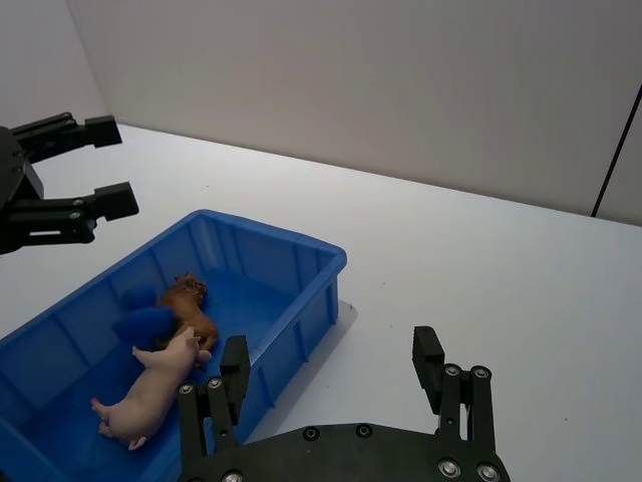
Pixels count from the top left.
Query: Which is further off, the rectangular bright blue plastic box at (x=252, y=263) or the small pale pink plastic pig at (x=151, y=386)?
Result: The rectangular bright blue plastic box.
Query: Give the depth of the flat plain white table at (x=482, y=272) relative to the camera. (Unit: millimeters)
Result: Around 405 millimeters.
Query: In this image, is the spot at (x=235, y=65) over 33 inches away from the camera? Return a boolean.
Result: False
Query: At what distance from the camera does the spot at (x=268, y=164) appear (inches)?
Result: Around 25.4 inches.
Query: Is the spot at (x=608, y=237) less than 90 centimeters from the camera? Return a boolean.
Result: True
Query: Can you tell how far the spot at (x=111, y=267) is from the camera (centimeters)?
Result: Around 34.1 centimeters.
